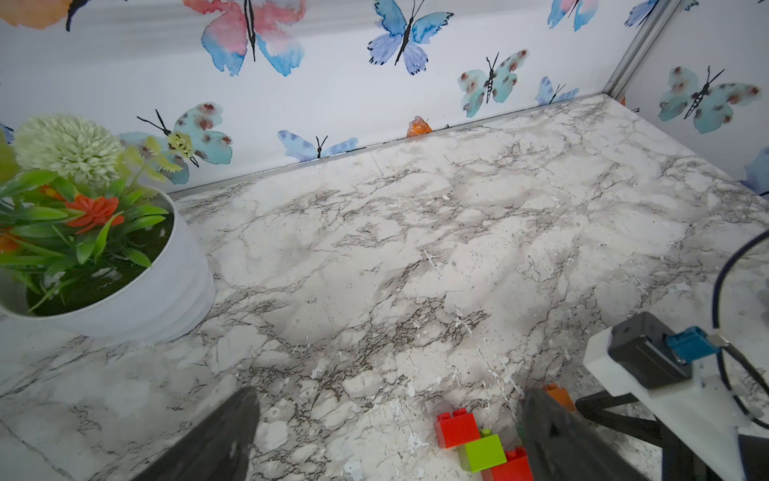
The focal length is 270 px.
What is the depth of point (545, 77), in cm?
56.7
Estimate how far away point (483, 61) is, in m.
0.489
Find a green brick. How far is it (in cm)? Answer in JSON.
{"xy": [482, 455], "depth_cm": 23.0}
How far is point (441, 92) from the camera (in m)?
0.501
